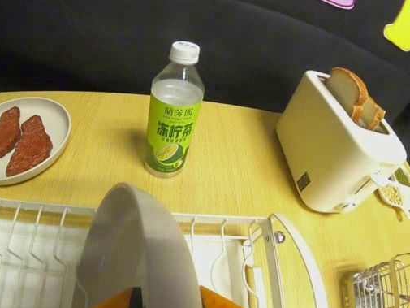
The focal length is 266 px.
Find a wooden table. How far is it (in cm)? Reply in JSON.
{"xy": [245, 175], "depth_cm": 39.4}
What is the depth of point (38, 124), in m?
0.385
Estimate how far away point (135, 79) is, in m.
0.518
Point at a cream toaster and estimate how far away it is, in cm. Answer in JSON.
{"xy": [333, 145], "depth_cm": 30.5}
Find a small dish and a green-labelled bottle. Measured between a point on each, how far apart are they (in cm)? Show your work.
Small dish: pixel (399, 195), depth ≈ 38.8 cm
Green-labelled bottle: pixel (174, 114), depth ≈ 28.3 cm
Offset across the image ≈ 46.9 cm
Depth offset = 38.8 - 28.3 = 10.5 cm
Total distance = sqrt(offset across the image^2 + depth offset^2) = sqrt(46.9^2 + 10.5^2) = 48.1 cm
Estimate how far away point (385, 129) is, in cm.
28.5
